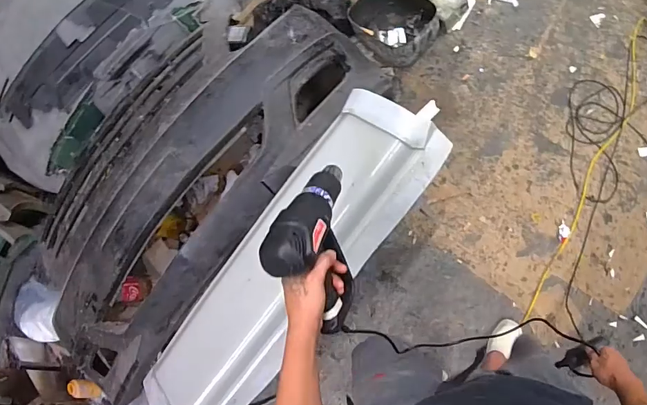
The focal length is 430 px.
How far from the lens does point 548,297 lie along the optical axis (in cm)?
129.7

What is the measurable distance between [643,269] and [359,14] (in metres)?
1.509

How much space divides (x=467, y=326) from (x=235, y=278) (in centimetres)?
83.9

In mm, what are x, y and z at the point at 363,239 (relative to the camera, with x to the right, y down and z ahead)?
(89, 82, 946)

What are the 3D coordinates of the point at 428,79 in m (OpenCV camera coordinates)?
(0.413, -0.496, 1.618)

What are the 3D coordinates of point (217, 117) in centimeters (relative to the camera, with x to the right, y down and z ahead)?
(-34.3, -25.9, 130.1)

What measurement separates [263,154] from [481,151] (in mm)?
795

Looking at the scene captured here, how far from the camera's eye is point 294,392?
0.499 m

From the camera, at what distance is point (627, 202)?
1.276m

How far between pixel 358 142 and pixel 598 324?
108.9 cm

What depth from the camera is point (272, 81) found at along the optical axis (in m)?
1.343

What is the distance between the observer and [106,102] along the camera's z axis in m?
1.830

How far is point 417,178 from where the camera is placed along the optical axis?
0.916 m

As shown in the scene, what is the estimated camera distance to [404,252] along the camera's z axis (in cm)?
152.7

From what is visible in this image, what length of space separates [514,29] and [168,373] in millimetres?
1771

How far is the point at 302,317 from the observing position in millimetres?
560

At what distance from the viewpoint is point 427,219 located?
59.04 inches
